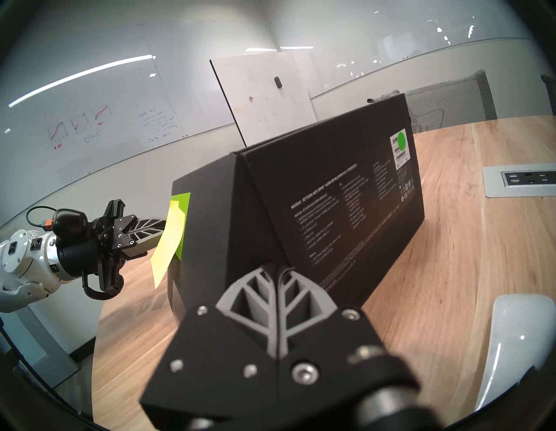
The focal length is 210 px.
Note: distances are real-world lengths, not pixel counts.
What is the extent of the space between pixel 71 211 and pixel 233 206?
254 mm

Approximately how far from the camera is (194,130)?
2006mm

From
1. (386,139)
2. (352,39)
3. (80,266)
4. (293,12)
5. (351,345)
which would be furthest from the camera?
(293,12)

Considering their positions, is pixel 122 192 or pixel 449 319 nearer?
pixel 449 319

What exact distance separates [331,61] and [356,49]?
341 millimetres

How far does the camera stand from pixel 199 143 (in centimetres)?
203.9

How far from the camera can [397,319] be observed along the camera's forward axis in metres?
0.151

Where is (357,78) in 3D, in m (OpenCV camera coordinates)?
(0.965, -1.540, 2.311)

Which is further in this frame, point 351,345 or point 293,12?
point 293,12

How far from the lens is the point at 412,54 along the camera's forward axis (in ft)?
5.931

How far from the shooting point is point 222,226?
0.121 metres

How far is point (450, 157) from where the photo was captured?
1.302 feet

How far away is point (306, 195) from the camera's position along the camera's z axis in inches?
5.28

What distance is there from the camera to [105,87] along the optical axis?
4.850 ft

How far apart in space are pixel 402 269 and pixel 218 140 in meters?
2.242

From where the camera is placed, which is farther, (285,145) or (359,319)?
(285,145)

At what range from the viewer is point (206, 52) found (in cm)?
204.6

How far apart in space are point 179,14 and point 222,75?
932mm

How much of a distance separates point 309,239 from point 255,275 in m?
0.049

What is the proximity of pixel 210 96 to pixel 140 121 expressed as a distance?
0.768 m

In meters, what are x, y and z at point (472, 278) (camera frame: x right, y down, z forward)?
(0.166, 0.058, 0.148)

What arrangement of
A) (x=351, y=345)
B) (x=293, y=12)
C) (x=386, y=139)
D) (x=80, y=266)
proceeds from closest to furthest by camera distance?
(x=351, y=345) < (x=386, y=139) < (x=80, y=266) < (x=293, y=12)

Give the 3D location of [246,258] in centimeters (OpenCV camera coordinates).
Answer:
(-1.6, 2.7, 11.7)
